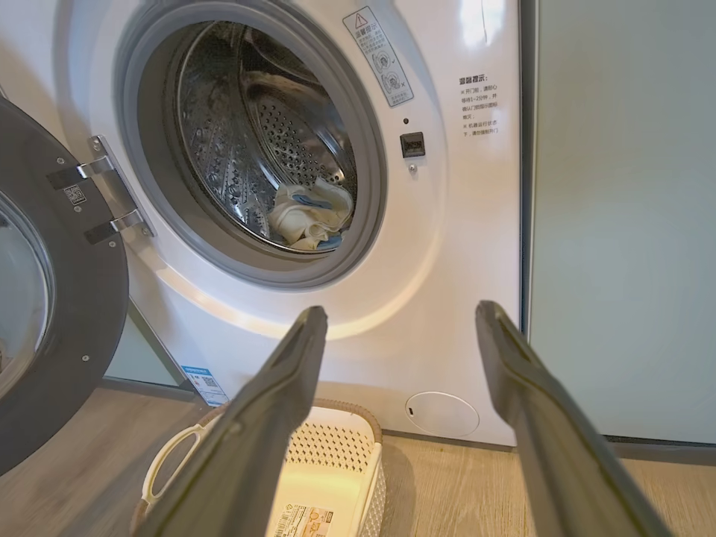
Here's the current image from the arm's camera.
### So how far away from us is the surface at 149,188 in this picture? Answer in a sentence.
From the viewpoint of this photo, the surface at 149,188 is 51.0 centimetres away.

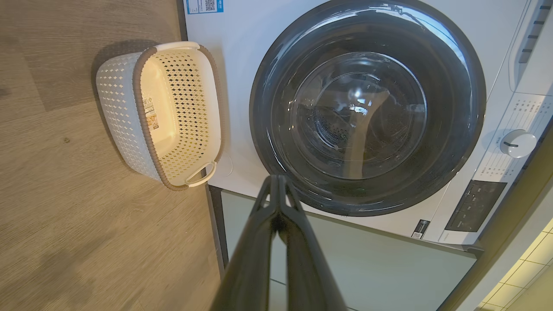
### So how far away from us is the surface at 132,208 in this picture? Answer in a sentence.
From the viewpoint of this photo, the surface at 132,208 is 55.3 centimetres away.

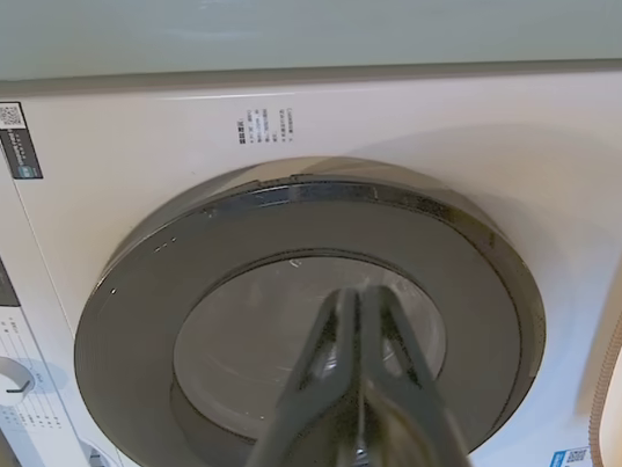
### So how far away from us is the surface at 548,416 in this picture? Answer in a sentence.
From the viewpoint of this photo, the surface at 548,416 is 71.6 centimetres away.

